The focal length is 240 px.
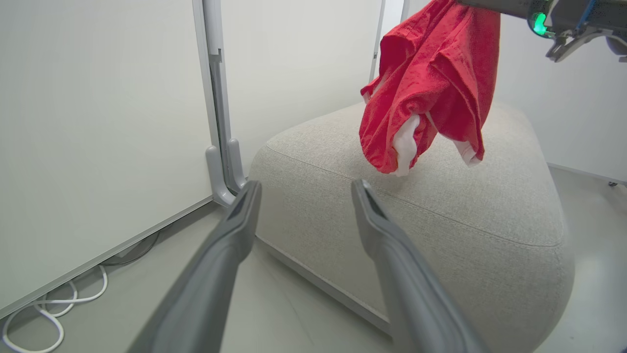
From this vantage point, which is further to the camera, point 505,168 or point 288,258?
point 288,258

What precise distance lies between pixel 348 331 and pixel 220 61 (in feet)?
2.360

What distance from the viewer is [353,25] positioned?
110.3 cm

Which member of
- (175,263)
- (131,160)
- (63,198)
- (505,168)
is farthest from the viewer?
(175,263)

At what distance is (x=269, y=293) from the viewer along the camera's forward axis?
0.555 m

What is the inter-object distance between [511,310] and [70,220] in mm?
755

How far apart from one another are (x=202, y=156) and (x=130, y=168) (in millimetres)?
185

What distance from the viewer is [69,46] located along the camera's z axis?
381 mm

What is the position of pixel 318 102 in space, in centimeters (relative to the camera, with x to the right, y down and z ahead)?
(2.2, -30.6, 107.8)

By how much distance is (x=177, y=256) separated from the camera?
633mm

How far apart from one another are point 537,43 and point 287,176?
4.049 feet

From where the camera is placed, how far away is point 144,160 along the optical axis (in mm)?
549

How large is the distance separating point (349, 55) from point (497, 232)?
109.2cm

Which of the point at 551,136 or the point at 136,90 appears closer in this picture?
the point at 136,90

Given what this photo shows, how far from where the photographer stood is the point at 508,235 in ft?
0.923

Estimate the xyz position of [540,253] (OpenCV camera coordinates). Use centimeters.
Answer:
(26.7, 9.9, 26.8)

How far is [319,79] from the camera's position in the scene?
1.030 meters

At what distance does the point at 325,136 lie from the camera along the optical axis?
19.14 inches

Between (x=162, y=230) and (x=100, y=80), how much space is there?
454mm

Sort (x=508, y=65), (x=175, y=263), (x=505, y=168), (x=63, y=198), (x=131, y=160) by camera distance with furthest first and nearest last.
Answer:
(x=508, y=65) > (x=175, y=263) > (x=131, y=160) > (x=63, y=198) > (x=505, y=168)

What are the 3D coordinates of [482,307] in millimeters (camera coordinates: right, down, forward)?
(211, 173, 288)

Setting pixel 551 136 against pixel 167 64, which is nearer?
pixel 167 64

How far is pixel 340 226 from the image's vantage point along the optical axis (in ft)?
1.272
